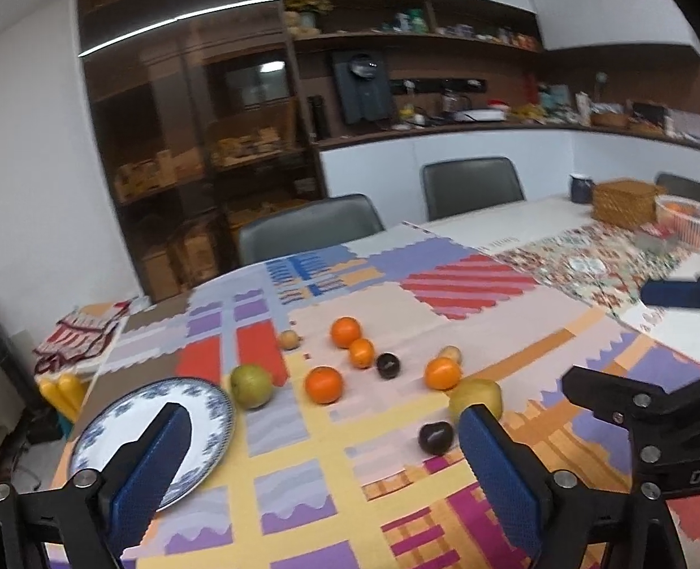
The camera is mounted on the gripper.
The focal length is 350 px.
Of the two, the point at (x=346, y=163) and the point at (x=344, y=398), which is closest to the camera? The point at (x=344, y=398).
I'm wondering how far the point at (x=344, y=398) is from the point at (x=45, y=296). 1.84 m.
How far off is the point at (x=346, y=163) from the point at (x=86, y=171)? 1.22 m.
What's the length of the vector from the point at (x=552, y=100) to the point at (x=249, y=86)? 1.98 m.
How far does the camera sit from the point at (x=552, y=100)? 1.86 m.
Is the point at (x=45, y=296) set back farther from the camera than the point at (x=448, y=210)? Yes.
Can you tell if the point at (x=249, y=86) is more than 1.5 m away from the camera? No.
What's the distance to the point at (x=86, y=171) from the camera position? 1.23 m.
